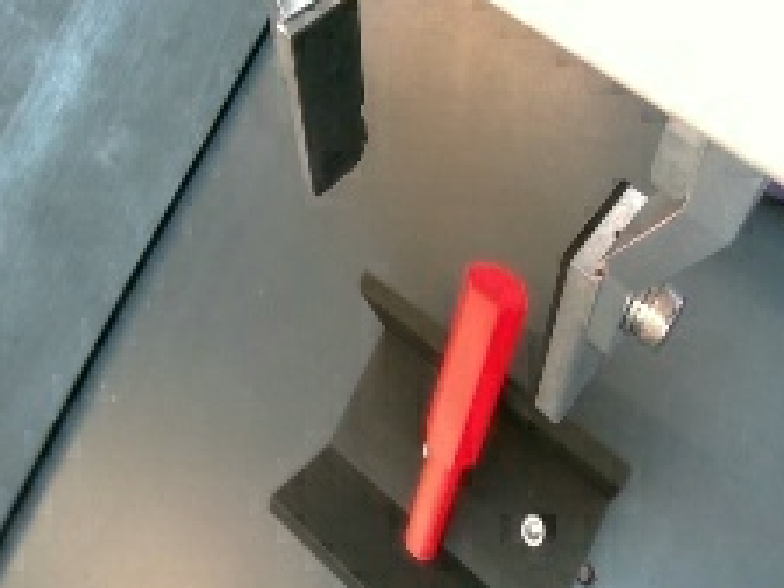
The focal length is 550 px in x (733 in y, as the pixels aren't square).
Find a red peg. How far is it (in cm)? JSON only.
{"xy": [491, 306], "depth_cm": 17.4}
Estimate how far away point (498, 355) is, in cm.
18.3
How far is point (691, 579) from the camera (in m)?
0.223
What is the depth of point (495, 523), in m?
0.239
